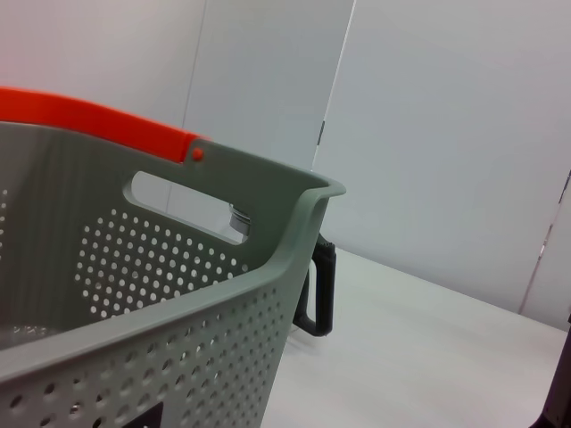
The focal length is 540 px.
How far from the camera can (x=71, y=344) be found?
149 millimetres

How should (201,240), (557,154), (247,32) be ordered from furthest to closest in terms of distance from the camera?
(557,154)
(247,32)
(201,240)

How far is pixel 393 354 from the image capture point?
1.870ft

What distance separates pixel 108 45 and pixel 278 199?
0.25 m

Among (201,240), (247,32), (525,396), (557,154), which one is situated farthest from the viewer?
(557,154)

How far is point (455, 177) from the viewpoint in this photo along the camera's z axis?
0.87 m

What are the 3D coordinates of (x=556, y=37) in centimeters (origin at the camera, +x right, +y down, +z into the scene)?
(39.7, -25.9, 78.9)

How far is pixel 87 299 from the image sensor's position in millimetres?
425

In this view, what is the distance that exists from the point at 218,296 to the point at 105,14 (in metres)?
0.37

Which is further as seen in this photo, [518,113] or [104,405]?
[518,113]

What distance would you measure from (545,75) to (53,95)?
69.1cm

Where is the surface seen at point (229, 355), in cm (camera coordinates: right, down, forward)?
(-2.3, 6.2, 24.5)

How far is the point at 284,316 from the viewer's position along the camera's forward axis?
11.55 inches

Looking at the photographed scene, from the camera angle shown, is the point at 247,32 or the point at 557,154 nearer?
the point at 247,32

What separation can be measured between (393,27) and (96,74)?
0.55 meters

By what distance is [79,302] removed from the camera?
42.8 cm

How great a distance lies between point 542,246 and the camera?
2.715ft

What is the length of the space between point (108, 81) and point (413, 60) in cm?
53.7

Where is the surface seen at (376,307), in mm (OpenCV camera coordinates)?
(123, 114, 694)

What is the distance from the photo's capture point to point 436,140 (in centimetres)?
87.1

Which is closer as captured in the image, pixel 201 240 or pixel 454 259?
pixel 201 240

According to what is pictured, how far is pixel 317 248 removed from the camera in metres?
0.51

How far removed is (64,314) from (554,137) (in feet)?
2.33
